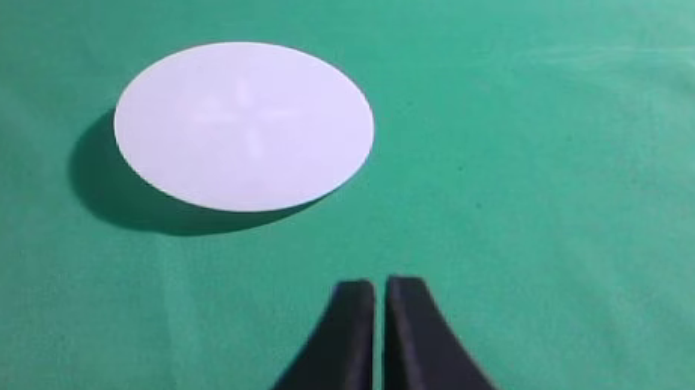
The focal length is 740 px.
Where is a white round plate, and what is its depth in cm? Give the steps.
Position in the image: (234, 127)
Opposite edges: (115, 127), (373, 127)
Span in pixels = 373 - 115 = 258 px
Actual span: about 11.7 cm
Depth = focal length * actual span / span in pixels = 740 * 11.7 / 258 = 33.6 cm
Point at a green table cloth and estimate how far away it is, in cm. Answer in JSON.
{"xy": [544, 6], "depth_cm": 43.6}
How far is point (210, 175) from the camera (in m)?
0.319
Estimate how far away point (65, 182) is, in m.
0.327
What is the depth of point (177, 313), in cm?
27.4
